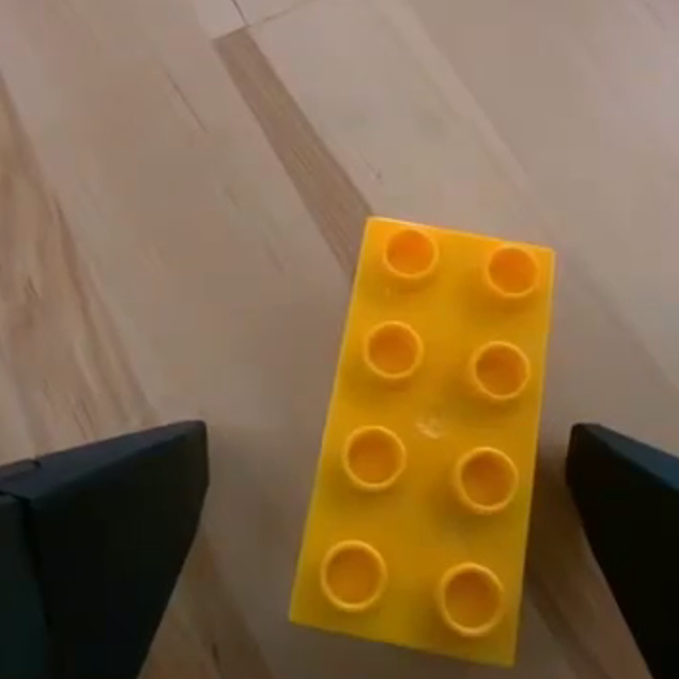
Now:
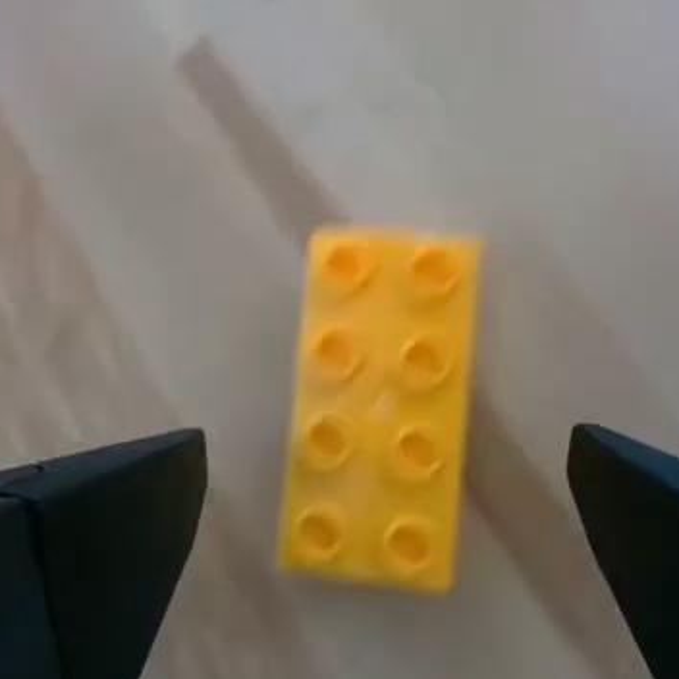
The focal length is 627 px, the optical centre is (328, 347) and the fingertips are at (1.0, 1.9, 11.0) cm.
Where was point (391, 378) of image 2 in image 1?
[454, 389]
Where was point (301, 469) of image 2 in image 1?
[335, 491]
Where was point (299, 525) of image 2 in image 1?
[328, 564]
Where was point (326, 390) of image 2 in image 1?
[373, 396]
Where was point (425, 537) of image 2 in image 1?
[490, 591]
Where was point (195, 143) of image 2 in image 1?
[221, 127]
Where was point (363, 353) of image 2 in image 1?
[422, 357]
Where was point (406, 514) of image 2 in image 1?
[466, 559]
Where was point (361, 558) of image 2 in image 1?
[404, 614]
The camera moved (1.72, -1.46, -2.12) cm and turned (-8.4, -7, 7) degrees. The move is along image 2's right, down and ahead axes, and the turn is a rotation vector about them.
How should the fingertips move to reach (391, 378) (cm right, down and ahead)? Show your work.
In image 1: (454, 389)
Lens distortion: small
Without the rotation = (454, 389) rotated by (8.4, 7, -7) degrees = (535, 276)
Shift in x = 535 - 391 = 144 px
Pixels from centre = 535 - 328 = 207 px
Depth = (focal length * move right - pixels from centre * move ahead) / shift = (627 * 1.72 - 207 * (-2.12)) / 144 = (1078.44 - (-438.84)) / 144 = 1517.28 / 144 = 10.5 cm
Right of the camera = (x - centre x) * depth / focal length = (391 - 328) * 10.5 / 627 = 1.1 cm
Down from the camera = (y - centre y) * depth / focal length = (378 - 347) * 10.5 / 627 = 0.5 cm
Offset = (right, down, depth) - fingertips = (1.1, 0.5, 10.5) - (1.0, 1.9, 11.0) = (0.1, -1.4, -0.5) cm
Would closing now pinch that exact spot? maybe
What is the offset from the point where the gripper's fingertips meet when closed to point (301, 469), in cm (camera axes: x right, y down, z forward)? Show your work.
In image 1: (335, 491)
Lens distortion: small
Without the rotation = (335, 491) rotated by (8.4, 7, -7) degrees = (423, 391)
Shift in x = 423 - 301 = 122 px
Pixels from centre = 423 - 328 = 95 px
Depth = (focal length * move right - pixels from centre * move ahead) / shift = (627 * 1.72 - 95 * (-2.12)) / 122 = (1078.44 - (-201.4)) / 122 = 1279.84 / 122 = 10.5 cm
Right of the camera = (x - centre x) * depth / focal length = (301 - 328) * 10.5 / 627 = -0.5 cm
Down from the camera = (y - centre y) * depth / focal length = (469 - 347) * 10.5 / 627 = 2.0 cm
Offset = (right, down, depth) - fingertips = (-0.5, 2.0, 10.5) - (1.0, 1.9, 11.0) = (-1.5, 0.1, -0.5) cm
Would closing now pinch that exact spot? yes
